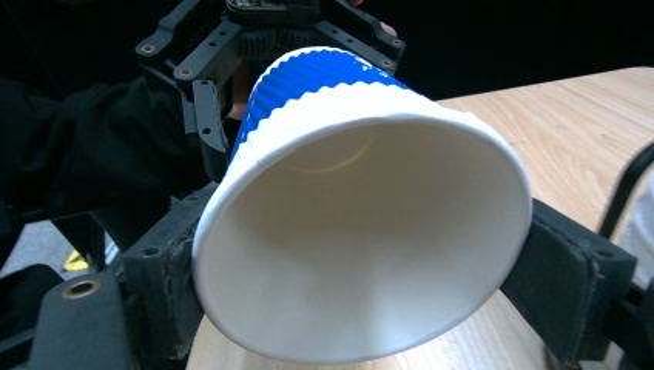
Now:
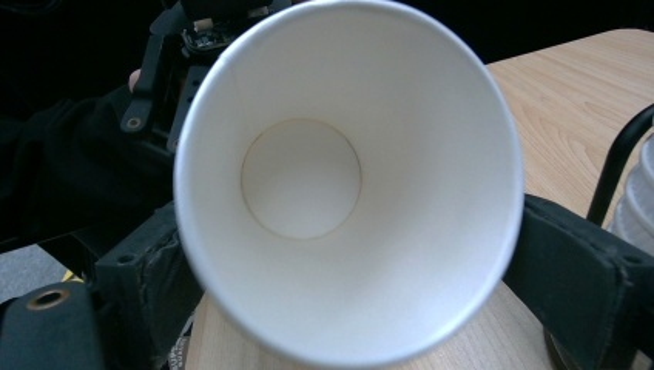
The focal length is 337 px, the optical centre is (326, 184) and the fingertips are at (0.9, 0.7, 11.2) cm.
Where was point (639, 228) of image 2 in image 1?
[643, 250]
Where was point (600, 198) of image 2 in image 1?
[606, 222]
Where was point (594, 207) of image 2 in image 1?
[601, 229]
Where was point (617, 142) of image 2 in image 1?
[628, 172]
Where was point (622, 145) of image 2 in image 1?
[632, 172]
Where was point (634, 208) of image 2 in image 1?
[641, 231]
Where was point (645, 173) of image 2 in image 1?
[651, 199]
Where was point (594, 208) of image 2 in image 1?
[601, 231]
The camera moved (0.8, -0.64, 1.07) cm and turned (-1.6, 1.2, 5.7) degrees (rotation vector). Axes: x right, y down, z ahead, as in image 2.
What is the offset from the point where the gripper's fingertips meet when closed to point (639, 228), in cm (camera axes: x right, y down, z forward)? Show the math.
Same point in image 1: (643, 250)
Lens distortion: small
Corrected for the turn = (643, 250) rotated by (1.6, -1.2, -5.7) degrees = (633, 208)
Shift in y = 208 - 228 = -20 px
Pixels from centre = 208 - 184 = 24 px
Depth = (focal length * move down - pixels from centre * move ahead) / shift = (337 * (-0.64) - 24 * 1.07) / (-20) = (-215.68 - 25.68) / (-20) = -241.36 / (-20) = 12.1 cm
Right of the camera ≈ 11.4 cm
Down from the camera ≈ 1.6 cm
From the fingertips = (right, down, depth) - fingertips = (11.4, 1.6, 12.1) - (0.9, 0.7, 11.2) = (10.5, 0.9, 0.9) cm
Between the fingers? no
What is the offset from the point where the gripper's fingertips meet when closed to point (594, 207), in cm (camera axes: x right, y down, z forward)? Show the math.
Same point in image 1: (601, 229)
Lens distortion: small
Corrected for the turn = (601, 229) rotated by (1.6, -1.2, -5.7) degrees = (591, 192)
Shift in y = 192 - 207 = -15 px
Pixels from centre = 192 - 184 = 8 px
Depth = (focal length * move down - pixels from centre * move ahead) / shift = (337 * (-0.64) - 8 * 1.07) / (-15) = (-215.68 - 8.56) / (-15) = -224.24 / (-15) = 14.9 cm
Right of the camera ≈ 12.0 cm
Down from the camera ≈ 1.0 cm
From the fingertips = (right, down, depth) - fingertips = (12.0, 1.0, 14.9) - (0.9, 0.7, 11.2) = (11.1, 0.3, 3.7) cm
Between the fingers? no
